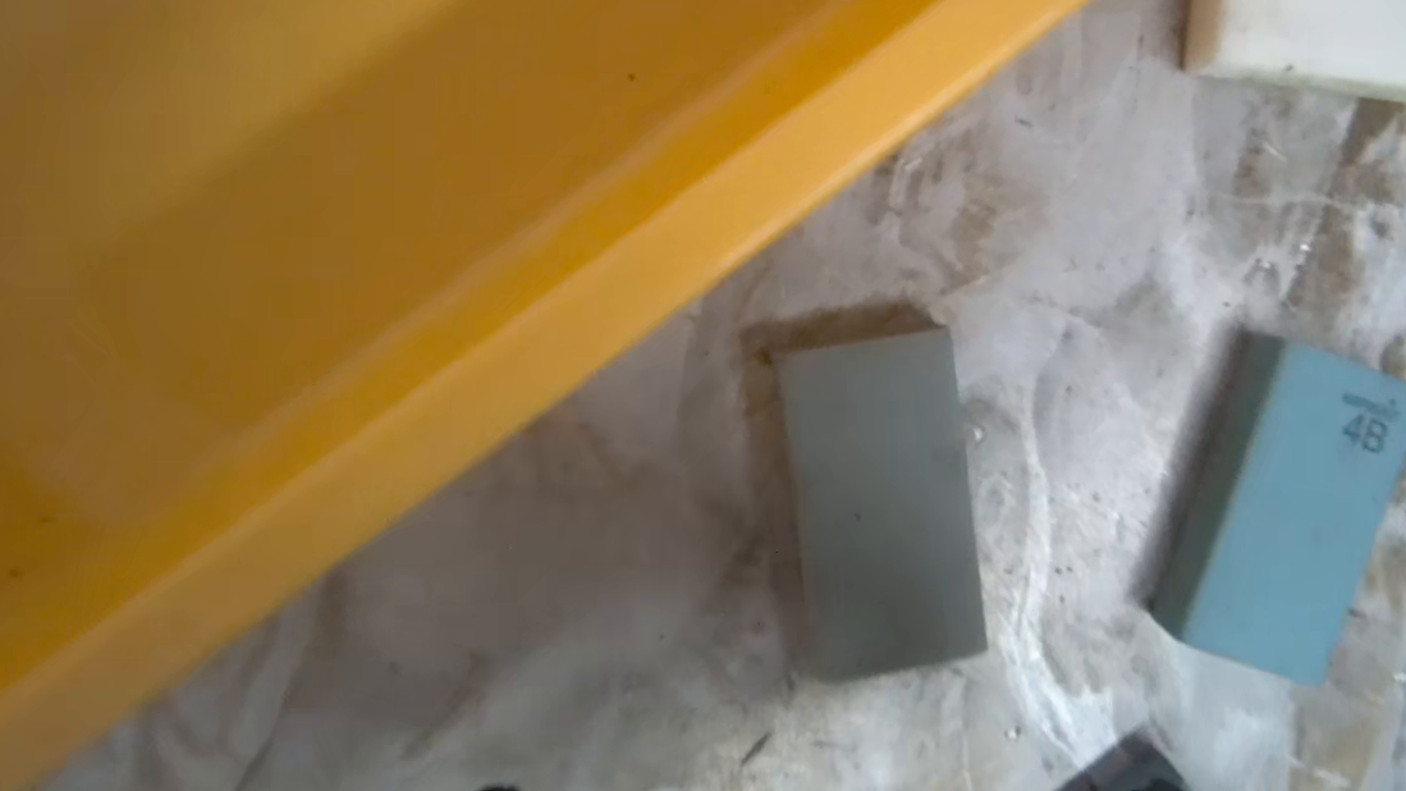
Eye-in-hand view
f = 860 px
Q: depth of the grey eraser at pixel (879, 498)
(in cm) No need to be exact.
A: 12 cm
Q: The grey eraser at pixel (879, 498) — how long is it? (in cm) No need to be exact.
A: 4 cm
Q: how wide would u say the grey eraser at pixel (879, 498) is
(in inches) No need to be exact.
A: 1 in
